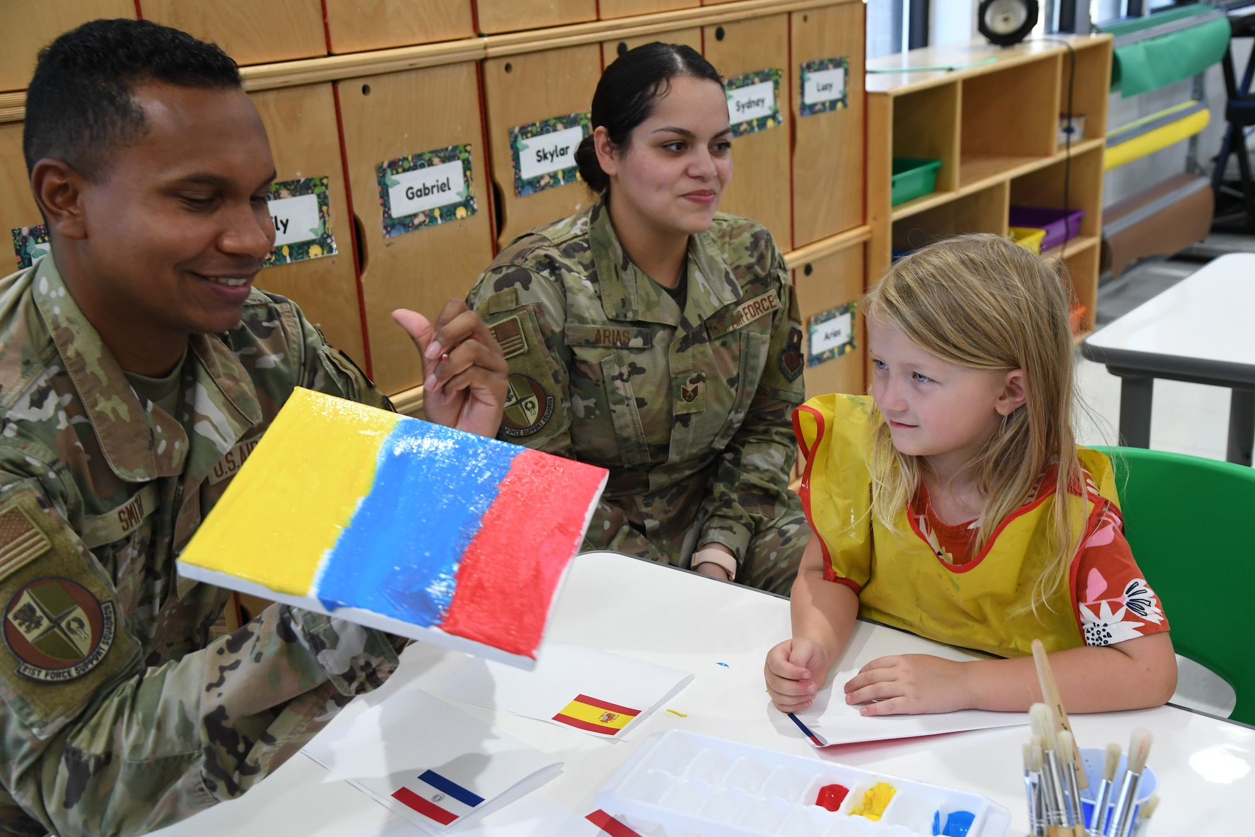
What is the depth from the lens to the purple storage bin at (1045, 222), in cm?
422.7
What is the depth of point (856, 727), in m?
1.074
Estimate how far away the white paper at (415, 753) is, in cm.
105.5
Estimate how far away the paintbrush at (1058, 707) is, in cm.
72.3
